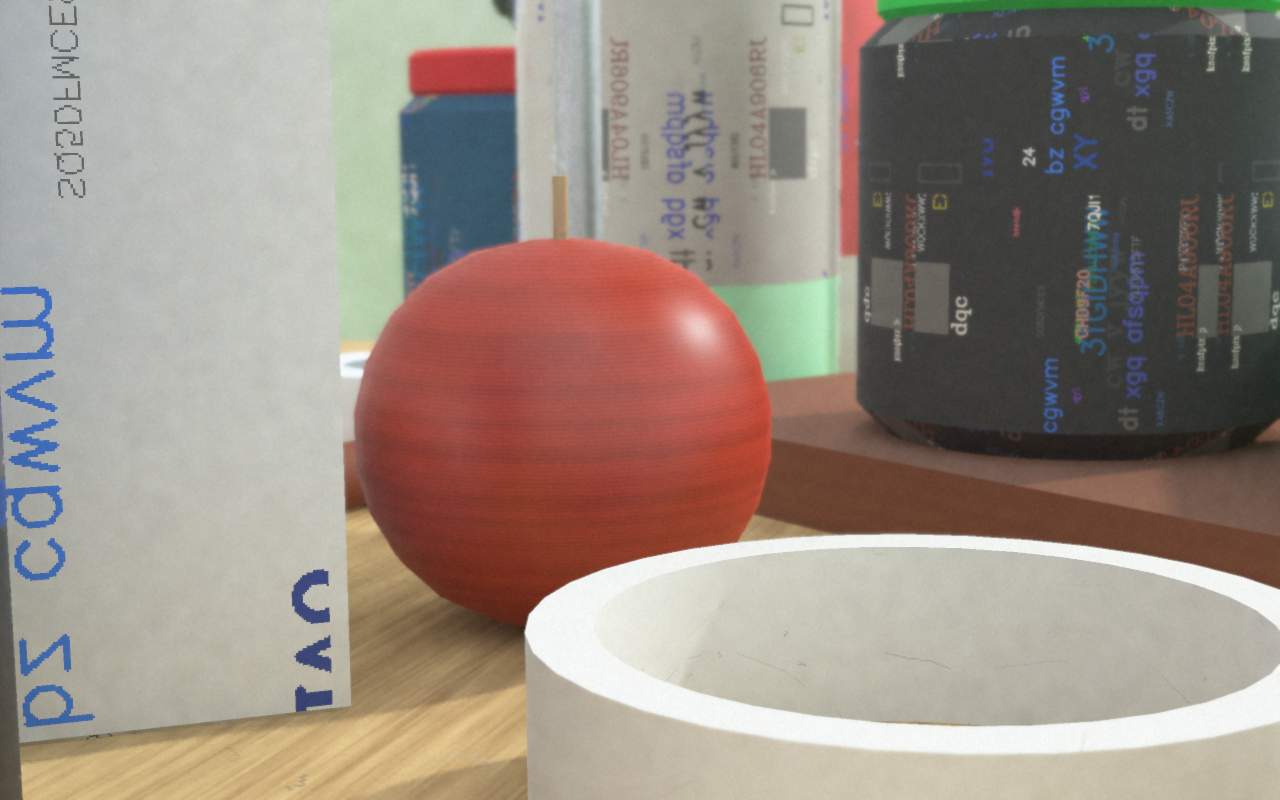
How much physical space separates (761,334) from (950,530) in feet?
0.478

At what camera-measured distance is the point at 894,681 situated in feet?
0.821

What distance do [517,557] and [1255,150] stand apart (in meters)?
0.165

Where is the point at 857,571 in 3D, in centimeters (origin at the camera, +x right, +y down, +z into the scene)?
(2.9, 2.3, 24.8)

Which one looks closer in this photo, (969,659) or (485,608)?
(969,659)

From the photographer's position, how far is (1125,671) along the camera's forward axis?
236 millimetres

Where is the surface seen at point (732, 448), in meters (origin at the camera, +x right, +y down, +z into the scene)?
(0.014, 0.007, 0.282)

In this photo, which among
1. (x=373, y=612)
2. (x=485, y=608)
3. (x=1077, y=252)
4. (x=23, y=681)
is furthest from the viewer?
(x=1077, y=252)

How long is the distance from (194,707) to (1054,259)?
0.177 m

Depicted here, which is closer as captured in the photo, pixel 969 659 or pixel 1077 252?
pixel 969 659

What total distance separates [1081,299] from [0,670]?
218 millimetres

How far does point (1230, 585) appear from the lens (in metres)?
0.225

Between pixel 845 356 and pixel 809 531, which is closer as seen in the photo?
pixel 809 531

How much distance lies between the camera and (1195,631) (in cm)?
22.6

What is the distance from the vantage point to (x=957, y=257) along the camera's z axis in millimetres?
350

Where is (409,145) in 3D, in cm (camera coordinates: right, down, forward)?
(-7.5, -8.3, 60.7)

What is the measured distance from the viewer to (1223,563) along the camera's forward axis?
11.57 inches

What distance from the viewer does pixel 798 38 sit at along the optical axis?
476mm

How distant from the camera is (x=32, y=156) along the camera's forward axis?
0.767 ft

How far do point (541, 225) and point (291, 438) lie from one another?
247 mm

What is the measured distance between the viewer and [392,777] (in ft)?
0.757

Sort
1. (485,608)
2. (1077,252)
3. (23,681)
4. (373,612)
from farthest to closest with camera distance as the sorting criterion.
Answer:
(1077,252) > (373,612) > (485,608) > (23,681)

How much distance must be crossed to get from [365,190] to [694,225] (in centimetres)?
60.8
